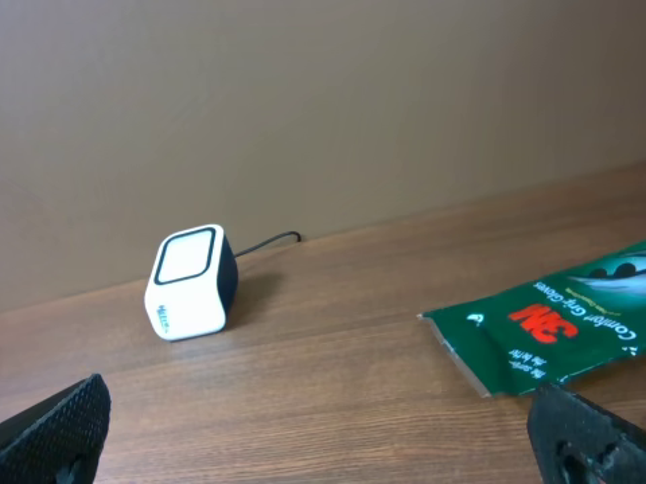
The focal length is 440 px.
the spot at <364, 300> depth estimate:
470 millimetres.
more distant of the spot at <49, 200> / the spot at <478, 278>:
The spot at <49, 200>.
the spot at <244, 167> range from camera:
608 millimetres.
